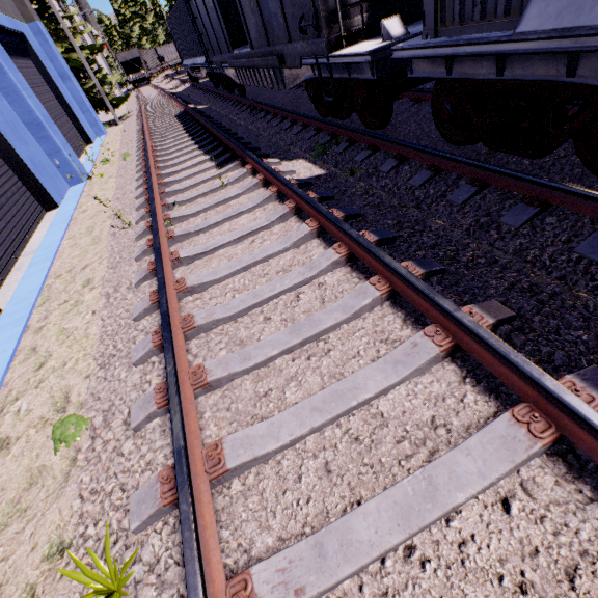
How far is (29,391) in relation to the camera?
3611 mm

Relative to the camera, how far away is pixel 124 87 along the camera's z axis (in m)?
69.6

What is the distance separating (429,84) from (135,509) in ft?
32.5

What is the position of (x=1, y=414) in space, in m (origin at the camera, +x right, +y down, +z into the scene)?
(-3.06, 1.18, 3.46)

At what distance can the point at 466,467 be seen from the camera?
1.86 metres

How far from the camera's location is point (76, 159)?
10561 millimetres

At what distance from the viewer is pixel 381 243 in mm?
3640

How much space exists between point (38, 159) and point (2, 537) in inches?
393

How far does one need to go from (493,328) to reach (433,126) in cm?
488

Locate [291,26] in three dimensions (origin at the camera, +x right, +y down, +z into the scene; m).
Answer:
(-0.14, -5.13, 6.10)

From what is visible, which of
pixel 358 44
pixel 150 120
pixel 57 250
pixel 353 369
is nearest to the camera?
pixel 353 369

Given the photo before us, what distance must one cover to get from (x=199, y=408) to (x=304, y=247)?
224 centimetres

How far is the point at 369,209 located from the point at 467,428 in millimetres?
3115

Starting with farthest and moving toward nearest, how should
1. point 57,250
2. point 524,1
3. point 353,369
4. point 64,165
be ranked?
point 64,165
point 57,250
point 524,1
point 353,369

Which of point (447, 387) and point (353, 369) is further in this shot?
point (353, 369)

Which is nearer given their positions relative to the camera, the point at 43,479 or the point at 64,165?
the point at 43,479

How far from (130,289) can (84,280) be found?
1313 millimetres

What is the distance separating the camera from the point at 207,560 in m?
1.77

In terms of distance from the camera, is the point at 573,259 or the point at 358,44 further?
the point at 358,44

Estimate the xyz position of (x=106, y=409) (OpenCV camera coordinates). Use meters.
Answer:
(-1.77, 1.01, 3.09)

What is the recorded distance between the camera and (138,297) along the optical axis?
4.29 m

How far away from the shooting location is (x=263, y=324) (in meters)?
3.28

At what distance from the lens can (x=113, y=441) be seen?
2.77 meters
